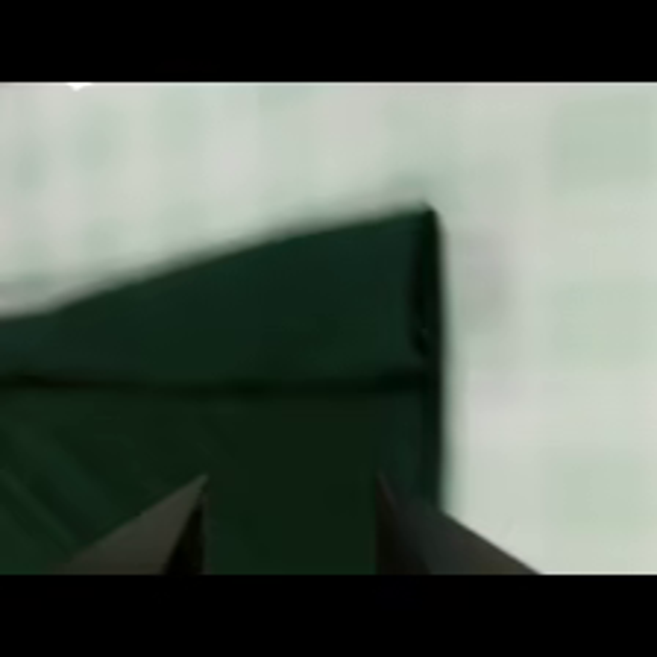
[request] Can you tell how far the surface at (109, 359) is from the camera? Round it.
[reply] 0.43 m
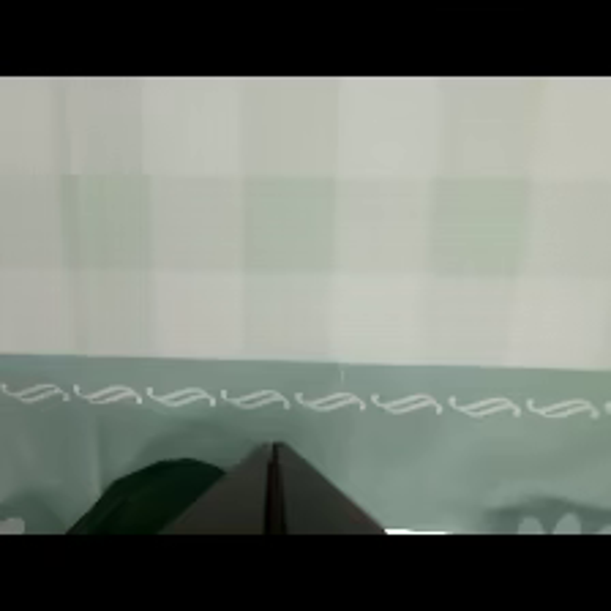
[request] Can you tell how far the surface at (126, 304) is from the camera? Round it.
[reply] 0.30 m
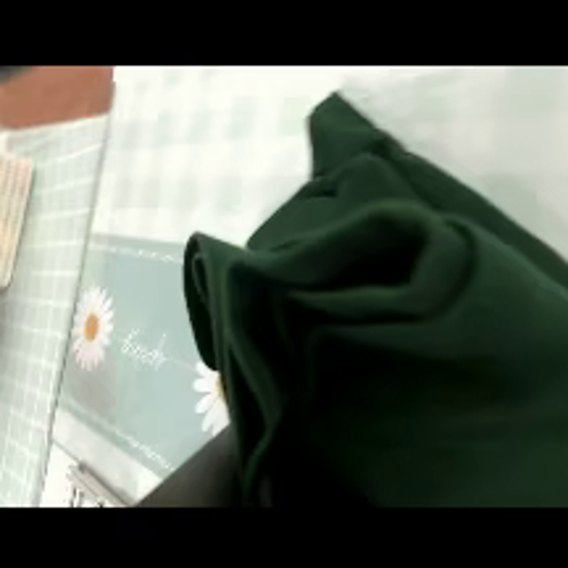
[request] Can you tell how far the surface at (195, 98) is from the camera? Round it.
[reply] 0.71 m
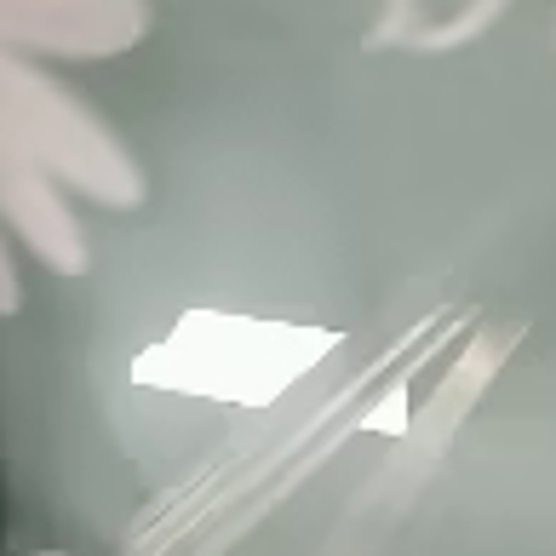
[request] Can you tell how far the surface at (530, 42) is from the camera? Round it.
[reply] 0.15 m
